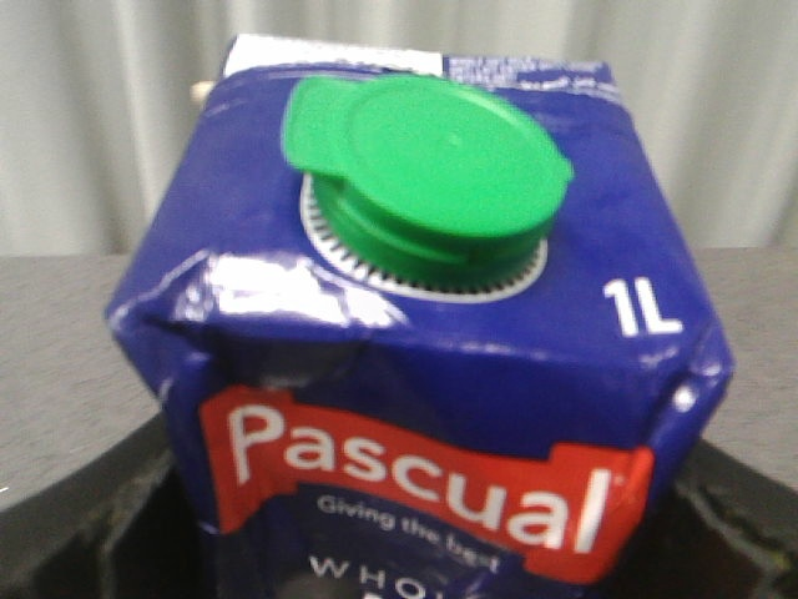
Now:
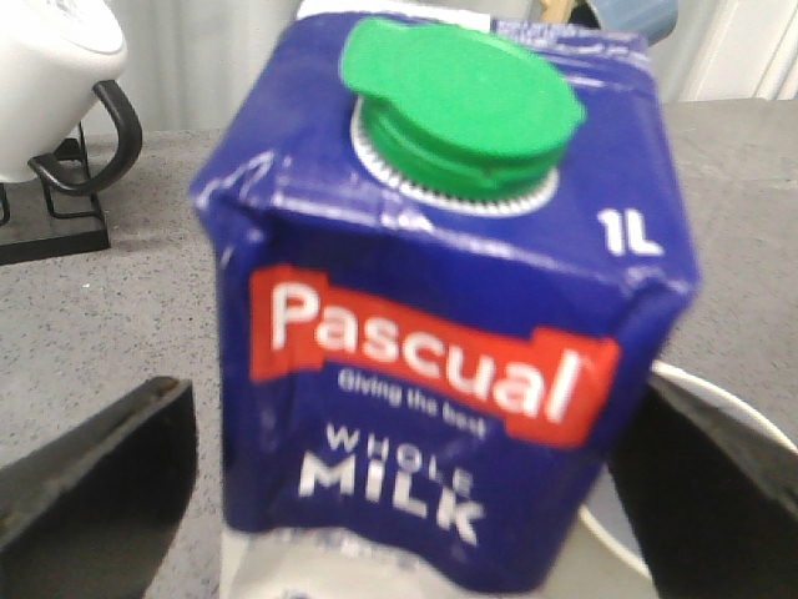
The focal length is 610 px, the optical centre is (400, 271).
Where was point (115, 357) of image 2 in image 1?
hidden
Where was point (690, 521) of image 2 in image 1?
out of view
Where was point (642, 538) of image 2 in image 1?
out of view
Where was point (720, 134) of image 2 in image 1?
out of view
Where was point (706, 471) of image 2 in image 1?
on the gripper
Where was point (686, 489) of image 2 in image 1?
out of view
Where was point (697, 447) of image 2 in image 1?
on the gripper
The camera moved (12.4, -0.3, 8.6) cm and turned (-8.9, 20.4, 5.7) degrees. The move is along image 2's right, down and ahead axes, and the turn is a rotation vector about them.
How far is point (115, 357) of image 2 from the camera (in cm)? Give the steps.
Match in image 1: hidden, so can't triangulate
Depth by eye ≈ 31.0 cm
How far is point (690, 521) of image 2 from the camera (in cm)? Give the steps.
Match in image 1: out of view, so can't triangulate
Depth by eye ≈ 8.1 cm
